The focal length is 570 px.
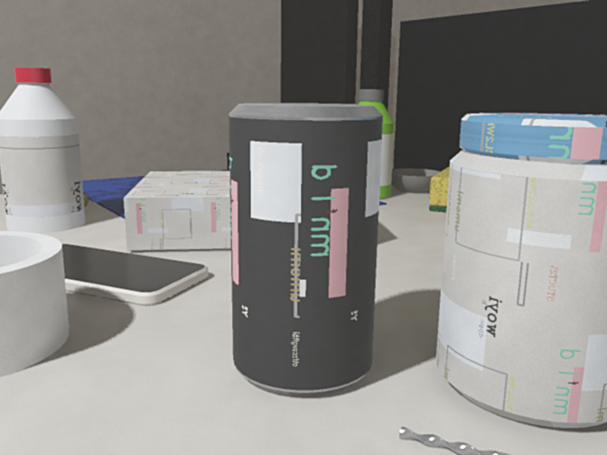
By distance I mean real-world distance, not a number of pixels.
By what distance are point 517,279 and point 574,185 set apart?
1.56 inches

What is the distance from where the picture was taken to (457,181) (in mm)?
234

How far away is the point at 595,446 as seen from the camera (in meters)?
0.214

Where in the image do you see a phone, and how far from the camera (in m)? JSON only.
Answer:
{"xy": [127, 274], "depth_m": 0.379}

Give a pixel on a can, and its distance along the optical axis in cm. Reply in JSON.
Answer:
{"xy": [303, 243], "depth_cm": 22.7}

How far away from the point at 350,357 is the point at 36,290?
0.491 feet

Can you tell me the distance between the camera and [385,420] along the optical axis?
229 mm

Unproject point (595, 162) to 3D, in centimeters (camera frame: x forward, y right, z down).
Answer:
(20.1, 10.2, -2.3)

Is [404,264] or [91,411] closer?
[91,411]

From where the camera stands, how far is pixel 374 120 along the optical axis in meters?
0.230

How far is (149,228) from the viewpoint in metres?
0.455

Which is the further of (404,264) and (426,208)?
(426,208)

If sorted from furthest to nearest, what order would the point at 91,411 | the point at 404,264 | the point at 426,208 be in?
the point at 426,208
the point at 404,264
the point at 91,411

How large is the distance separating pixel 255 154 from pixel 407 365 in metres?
0.128

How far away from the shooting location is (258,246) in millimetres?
233

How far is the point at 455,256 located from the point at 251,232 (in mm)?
85

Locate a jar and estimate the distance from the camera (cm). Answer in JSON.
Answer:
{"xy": [554, 263], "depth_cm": 20.7}

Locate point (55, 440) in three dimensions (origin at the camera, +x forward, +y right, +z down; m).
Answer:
(0.213, -0.092, 0.079)

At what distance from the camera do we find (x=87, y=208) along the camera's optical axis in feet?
2.070

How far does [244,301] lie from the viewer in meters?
0.245
